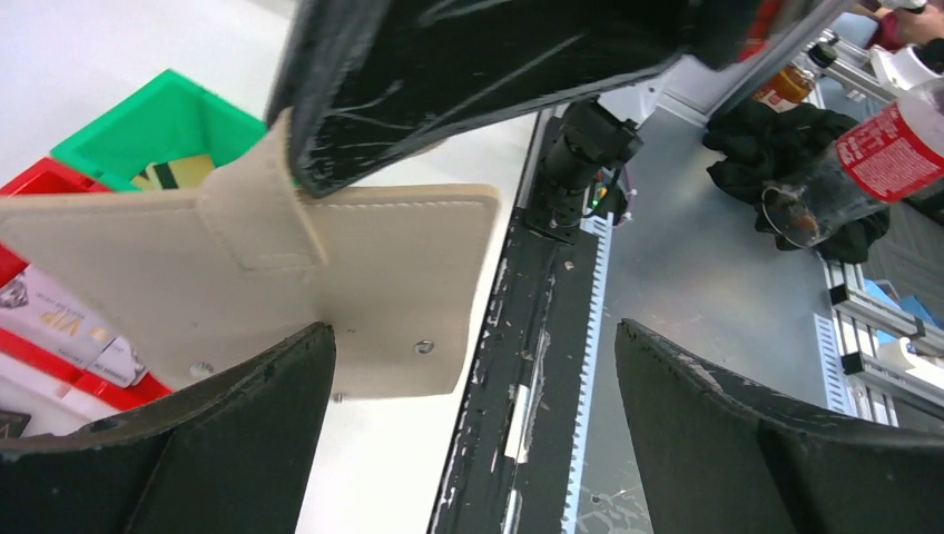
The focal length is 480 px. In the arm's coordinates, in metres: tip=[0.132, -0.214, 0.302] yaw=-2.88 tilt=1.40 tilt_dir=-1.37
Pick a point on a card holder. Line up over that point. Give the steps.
Card holder: at (210, 266)
Spot straight below the gripper: (362, 457)
Gap right in the picture ≈ -0.070 m
Gap up in the picture ≈ -0.003 m
Picture right, in the arm's axes = (cos(yaw), sin(yaw)) = (cos(-2.88), sin(-2.88)) = (-0.966, -0.259)
Picture up, in the arm's axes = (-sin(yaw), cos(yaw)) = (0.259, -0.966)
Move = gap right * picture right + gap up * picture up = -0.070 * (-0.966, -0.259) + (-0.003) * (0.259, -0.966) = (0.067, 0.021) m
Goal = tip + move = (0.132, -0.214) + (0.067, 0.021) = (0.199, -0.193) m
Distance to move = sqrt(0.067^2 + 0.021^2) = 0.070 m
Lined up already (within 0.02 m)? 0.070 >= 0.02, so no
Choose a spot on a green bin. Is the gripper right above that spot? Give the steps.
Green bin: at (171, 122)
Spot straight below the gripper: (362, 457)
Gap right in the picture ≈ -0.201 m
Gap up in the picture ≈ 0.263 m
Picture right, in the arm's axes = (cos(yaw), sin(yaw)) = (cos(-2.88), sin(-2.88)) = (-0.966, -0.259)
Picture up, in the arm's axes = (-sin(yaw), cos(yaw)) = (0.259, -0.966)
Move = gap right * picture right + gap up * picture up = -0.201 * (-0.966, -0.259) + 0.263 * (0.259, -0.966) = (0.262, -0.202) m
Goal = tip + move = (0.132, -0.214) + (0.262, -0.202) = (0.394, -0.416) m
Distance to move = sqrt(0.262^2 + (-0.202)^2) = 0.331 m
Lined up (within 0.02 m)? 0.331 >= 0.02, so no
